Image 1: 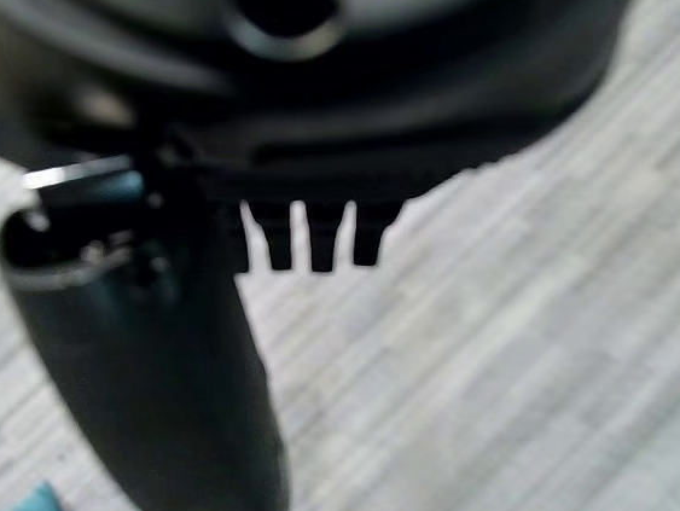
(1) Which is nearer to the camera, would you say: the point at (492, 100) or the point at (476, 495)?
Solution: The point at (492, 100)
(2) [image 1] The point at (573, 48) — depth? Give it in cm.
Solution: Roughly 5.2 centimeters
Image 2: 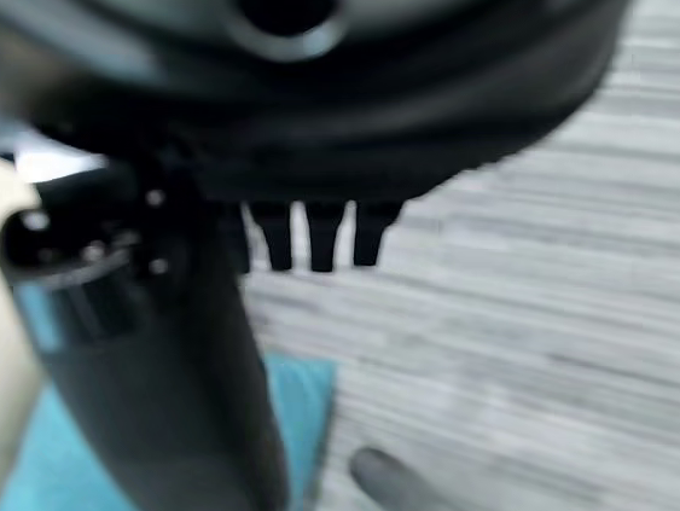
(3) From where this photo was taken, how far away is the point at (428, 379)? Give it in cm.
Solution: Roughly 64.2 centimeters
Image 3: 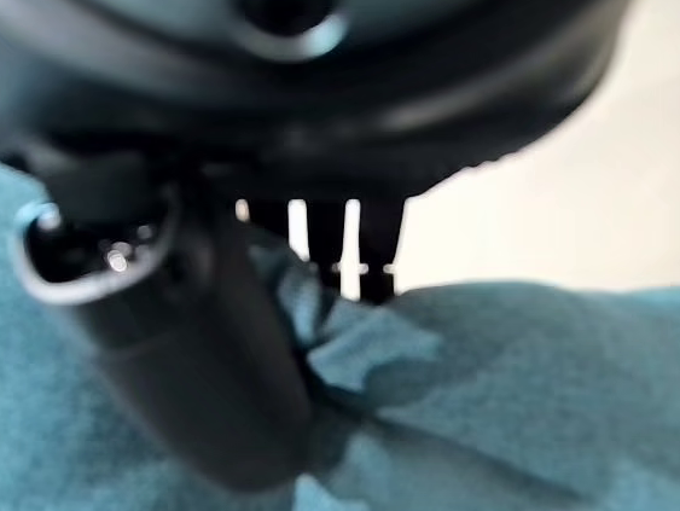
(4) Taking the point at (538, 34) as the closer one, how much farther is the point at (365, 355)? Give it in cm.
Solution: Roughly 4.0 centimeters
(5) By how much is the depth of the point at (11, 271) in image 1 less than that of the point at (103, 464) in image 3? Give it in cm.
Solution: 2.4 centimeters
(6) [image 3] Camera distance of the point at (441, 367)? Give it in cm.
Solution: Roughly 8.5 centimeters
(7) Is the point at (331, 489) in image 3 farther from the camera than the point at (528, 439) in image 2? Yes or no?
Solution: No
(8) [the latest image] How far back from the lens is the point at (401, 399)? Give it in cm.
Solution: Roughly 8.5 centimeters
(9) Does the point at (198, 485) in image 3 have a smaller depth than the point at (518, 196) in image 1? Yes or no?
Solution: Yes
